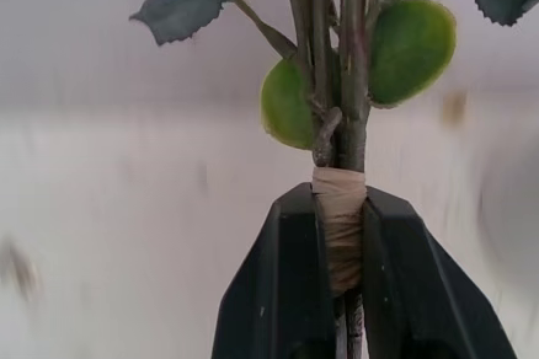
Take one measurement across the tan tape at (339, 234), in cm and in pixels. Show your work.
Real span ≈ 2.4 cm
Opposite edges: (339, 169), (339, 295)
Span in the image = 295 - 169 = 126 px
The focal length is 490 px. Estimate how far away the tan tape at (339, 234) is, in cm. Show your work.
Depth = focal length * real span / span in the image = 490 * 2.4 / 126 = 9.3 cm
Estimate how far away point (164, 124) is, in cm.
21.2
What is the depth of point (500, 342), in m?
0.06
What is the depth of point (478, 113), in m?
0.22
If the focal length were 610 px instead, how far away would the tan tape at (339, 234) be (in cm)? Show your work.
Depth = focal length * real span / span in the image = 610 * 2.4 / 126 = 11.6 cm
